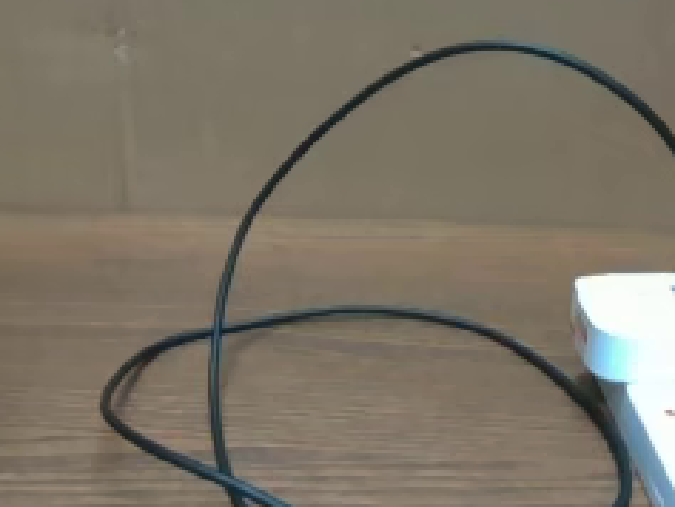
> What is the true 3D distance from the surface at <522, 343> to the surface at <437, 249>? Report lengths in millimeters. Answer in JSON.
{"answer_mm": 121}
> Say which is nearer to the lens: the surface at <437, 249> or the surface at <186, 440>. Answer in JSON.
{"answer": "surface at <186, 440>"}
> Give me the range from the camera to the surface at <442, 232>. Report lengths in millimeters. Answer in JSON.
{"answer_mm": 617}
